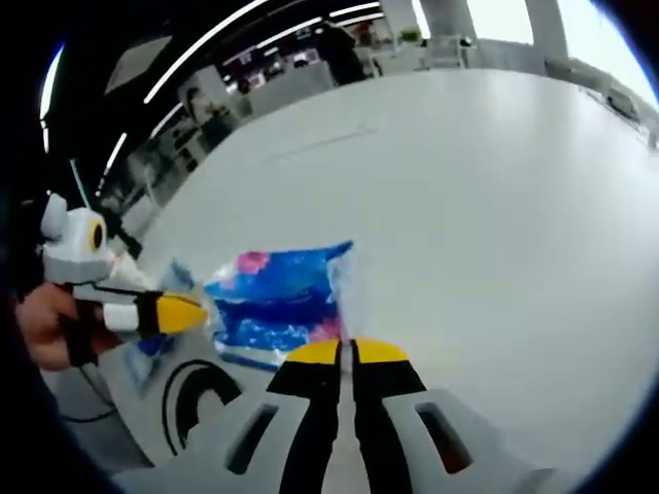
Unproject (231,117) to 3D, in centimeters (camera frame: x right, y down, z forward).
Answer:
(-160.0, -184.9, 259.4)

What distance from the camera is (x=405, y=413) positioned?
4.9 cm

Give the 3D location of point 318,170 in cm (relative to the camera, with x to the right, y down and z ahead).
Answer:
(-2.9, -10.3, 30.3)

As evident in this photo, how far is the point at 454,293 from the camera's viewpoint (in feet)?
0.436

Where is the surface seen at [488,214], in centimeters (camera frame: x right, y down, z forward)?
(13.3, -2.4, 16.0)

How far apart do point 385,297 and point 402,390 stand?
0.298 ft

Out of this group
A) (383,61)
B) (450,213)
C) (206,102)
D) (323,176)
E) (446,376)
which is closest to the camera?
(446,376)

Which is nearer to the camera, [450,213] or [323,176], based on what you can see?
[450,213]

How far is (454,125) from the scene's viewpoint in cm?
27.3

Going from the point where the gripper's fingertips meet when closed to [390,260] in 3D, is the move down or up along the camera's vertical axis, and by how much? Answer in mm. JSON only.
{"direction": "up", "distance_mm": 40}

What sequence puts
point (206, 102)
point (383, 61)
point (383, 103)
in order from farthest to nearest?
point (206, 102) > point (383, 61) > point (383, 103)

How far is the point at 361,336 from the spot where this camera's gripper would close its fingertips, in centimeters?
1.5

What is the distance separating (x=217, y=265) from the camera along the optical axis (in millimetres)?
247

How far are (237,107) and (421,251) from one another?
10.169 feet

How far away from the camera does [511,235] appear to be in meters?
0.139

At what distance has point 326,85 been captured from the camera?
816 millimetres

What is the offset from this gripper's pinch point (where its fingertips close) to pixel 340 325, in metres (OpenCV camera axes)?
(-0.010, 0.001, 0.012)

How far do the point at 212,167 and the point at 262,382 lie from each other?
2.267 feet

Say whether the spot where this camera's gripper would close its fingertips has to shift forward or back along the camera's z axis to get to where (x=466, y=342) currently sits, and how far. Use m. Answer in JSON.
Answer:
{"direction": "back", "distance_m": 0.018}

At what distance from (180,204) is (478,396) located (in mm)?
718

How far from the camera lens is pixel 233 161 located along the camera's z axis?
0.532m

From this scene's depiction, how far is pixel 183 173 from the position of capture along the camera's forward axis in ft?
11.161

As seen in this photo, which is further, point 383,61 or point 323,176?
point 383,61

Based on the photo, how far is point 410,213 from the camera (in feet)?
0.631

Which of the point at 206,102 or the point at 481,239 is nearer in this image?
the point at 481,239

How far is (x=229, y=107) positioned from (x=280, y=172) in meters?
3.224

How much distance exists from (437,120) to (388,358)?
36.0 cm
